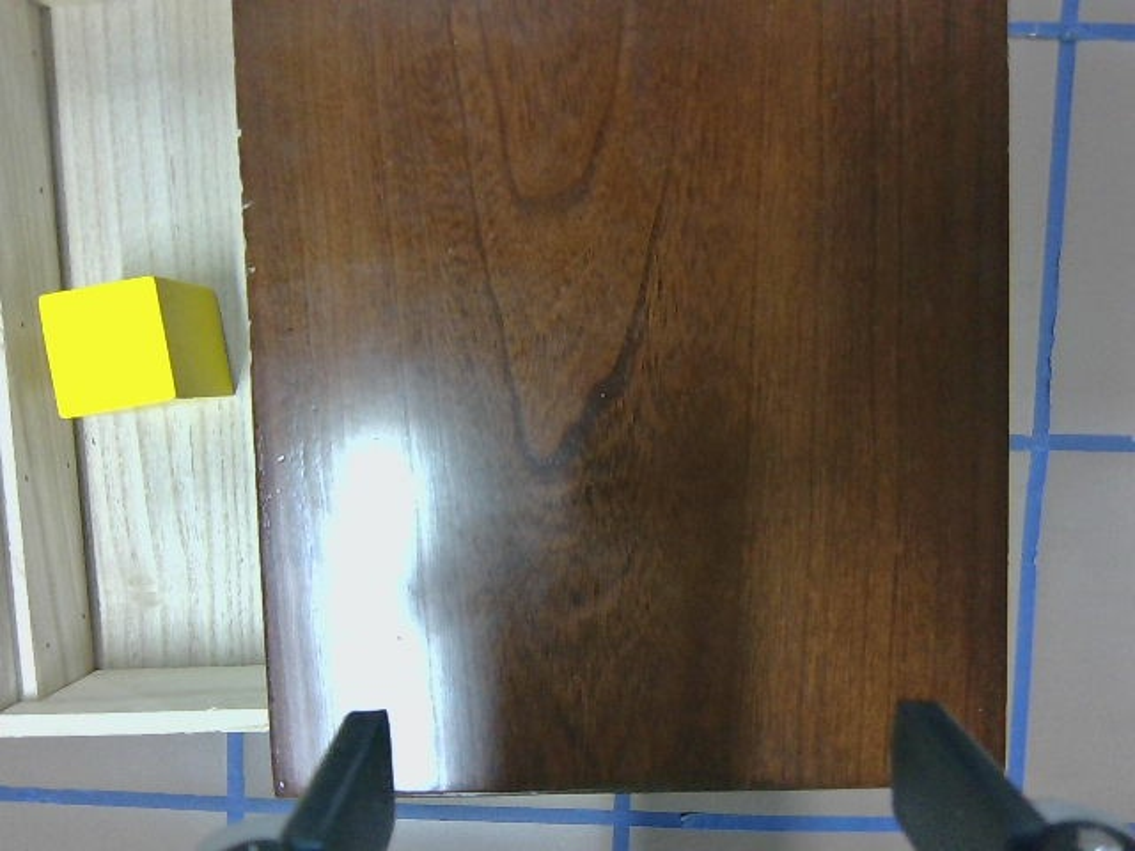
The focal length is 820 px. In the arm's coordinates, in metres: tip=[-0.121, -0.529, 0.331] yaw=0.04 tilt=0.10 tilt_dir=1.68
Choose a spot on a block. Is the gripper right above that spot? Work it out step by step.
Block: at (139, 341)
Where the gripper would land: (614, 587)
Gap right in the image ≈ -0.182 m
Gap up in the image ≈ 0.093 m
Image right, in the arm's axes = (cos(yaw), sin(yaw)) = (cos(0.04), sin(0.04)) = (0.999, 0.040)
Image up, in the arm's axes = (-sin(yaw), cos(yaw)) = (-0.040, 0.999)
Move = gap right × image right + gap up × image up = -0.182 × (0.999, 0.040) + 0.093 × (-0.040, 0.999) = (-0.186, 0.086) m
Target = tip + move = (-0.121, -0.529) + (-0.186, 0.086) = (-0.307, -0.443) m
Length of the move = √((-0.186)² + 0.086²) = 0.205 m
Lined up (within 0.02 m)? 0.205 ≥ 0.02, so no
